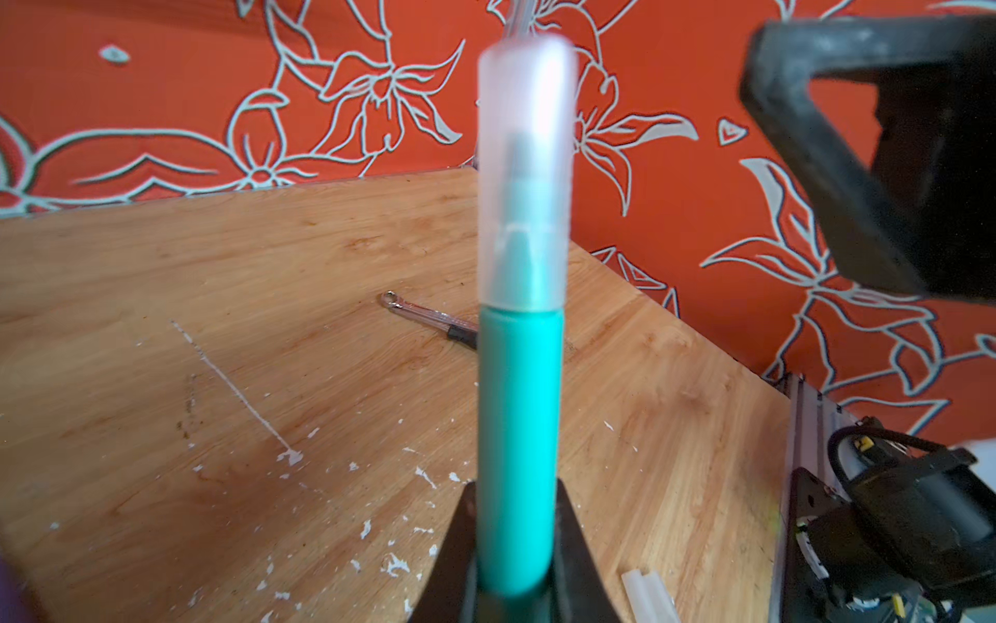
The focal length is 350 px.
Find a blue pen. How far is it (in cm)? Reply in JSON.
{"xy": [527, 68], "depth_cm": 4.7}
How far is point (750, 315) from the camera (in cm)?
60.1
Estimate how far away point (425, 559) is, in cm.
24.7
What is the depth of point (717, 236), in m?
0.594
